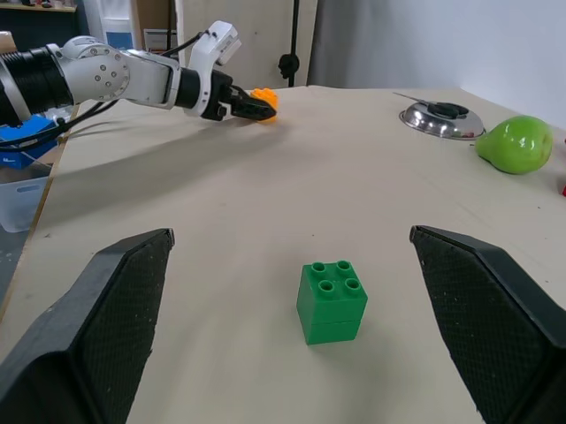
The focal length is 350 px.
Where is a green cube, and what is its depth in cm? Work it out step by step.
Position in the image: (332, 298)
Edge pixels: (328, 263), (336, 340)
Span in the image = sqrt((336 - 328)**2 + (340 - 263)**2) = 77 px
Actual span ~ 4.7 cm
Distance = focal length * actual span / span in the image = 350 * 4.7 / 77 = 21.4 cm
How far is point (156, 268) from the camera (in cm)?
8.8
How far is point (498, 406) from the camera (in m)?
0.066
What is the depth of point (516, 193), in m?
0.396
